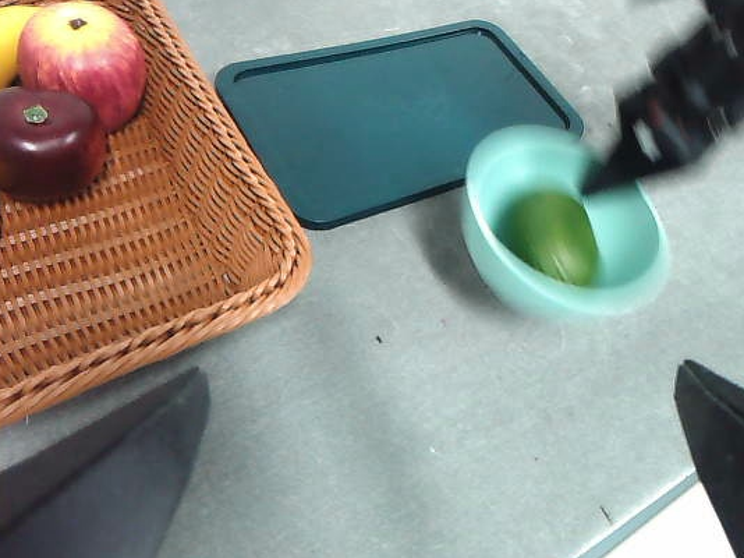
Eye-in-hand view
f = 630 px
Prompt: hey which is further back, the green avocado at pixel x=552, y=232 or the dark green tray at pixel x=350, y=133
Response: The dark green tray

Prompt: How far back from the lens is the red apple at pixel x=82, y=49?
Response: 0.362 metres

